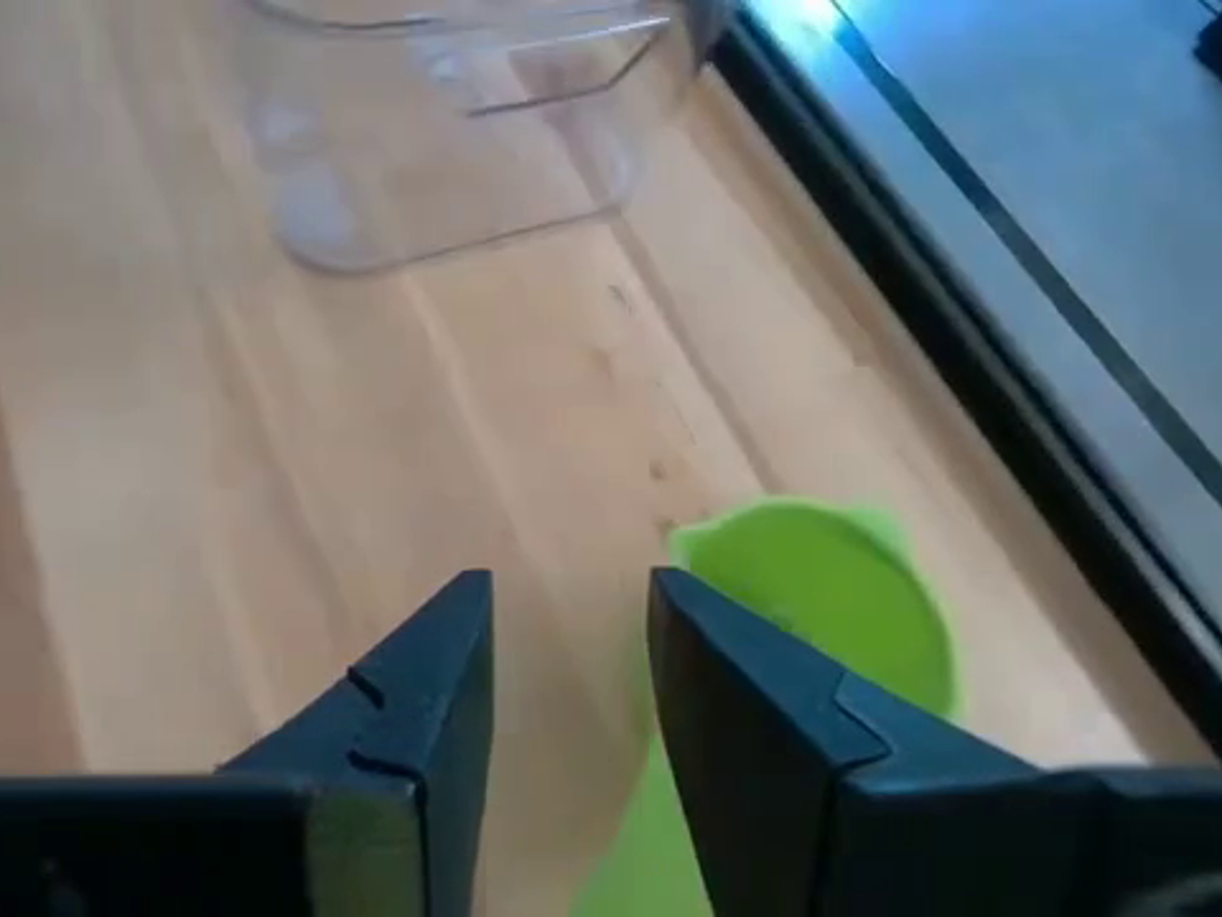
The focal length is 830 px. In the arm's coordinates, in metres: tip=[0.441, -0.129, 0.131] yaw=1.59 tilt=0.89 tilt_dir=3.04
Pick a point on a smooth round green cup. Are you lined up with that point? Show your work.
Smooth round green cup: at (805, 559)
Spot straight below the gripper: (469, 771)
Error right in the picture: about 0.088 m
Error up in the picture: about 0.051 m
Picture right, in the arm's axes = (cos(yaw), sin(yaw)) = (cos(1.59), sin(1.59)) = (-0.019, 1.000)
Picture up, in the arm's axes = (-sin(yaw), cos(yaw)) = (-1.000, -0.019)
Move = error right * picture right + error up * picture up = 0.088 * (-0.019, 1.000) + 0.051 * (-1.000, -0.019) = (-0.053, 0.087) m
New position = tip + move = (0.441, -0.129) + (-0.053, 0.087) = (0.388, -0.042) m
Distance to move = sqrt((-0.053)^2 + 0.087^2) = 0.102 m
Lined up (within 0.02 m)? 0.102 >= 0.02, so no
